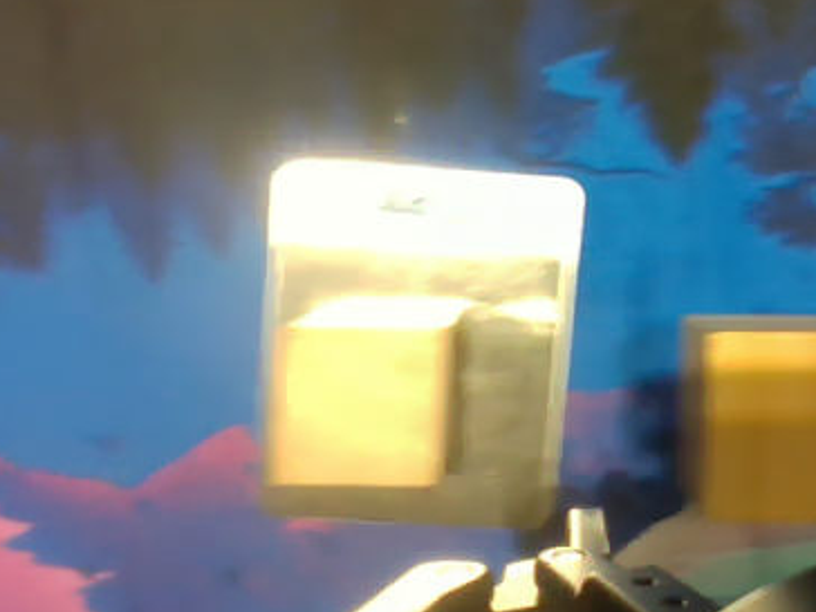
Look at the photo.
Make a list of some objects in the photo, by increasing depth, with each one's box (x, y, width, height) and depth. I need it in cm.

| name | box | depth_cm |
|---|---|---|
| yellow wooden block | [267, 298, 202, 191] | 30.4 |
| clear plastic pouch | [260, 159, 325, 368] | 30.7 |

